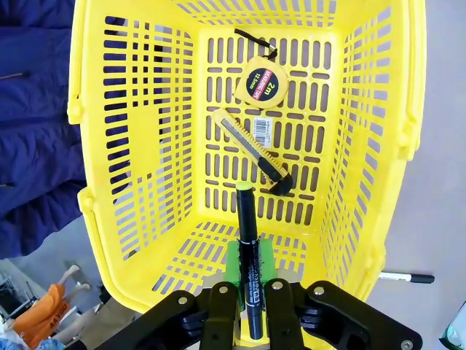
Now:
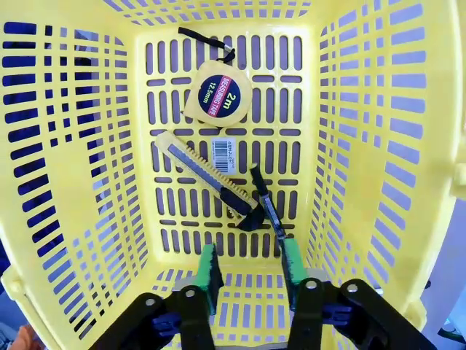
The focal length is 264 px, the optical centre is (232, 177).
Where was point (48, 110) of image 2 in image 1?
[133, 80]
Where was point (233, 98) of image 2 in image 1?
[272, 86]
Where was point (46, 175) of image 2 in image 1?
[126, 126]
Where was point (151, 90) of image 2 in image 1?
[211, 75]
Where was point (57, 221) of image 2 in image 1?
[129, 160]
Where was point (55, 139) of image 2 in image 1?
[136, 102]
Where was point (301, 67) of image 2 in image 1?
[329, 67]
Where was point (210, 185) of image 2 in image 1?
[250, 154]
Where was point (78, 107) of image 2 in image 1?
[154, 81]
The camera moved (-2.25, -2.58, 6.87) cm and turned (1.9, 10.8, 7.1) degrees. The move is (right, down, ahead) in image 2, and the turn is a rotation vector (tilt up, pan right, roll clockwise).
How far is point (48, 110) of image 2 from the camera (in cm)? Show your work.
Match in image 1: (133, 80)
Lens distortion: too large to triangulate
Depth by eye ≈ 15.3 cm
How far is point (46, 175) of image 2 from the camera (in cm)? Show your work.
Match in image 1: (126, 126)
Lens distortion: too large to triangulate
Depth by eye ≈ 15.6 cm
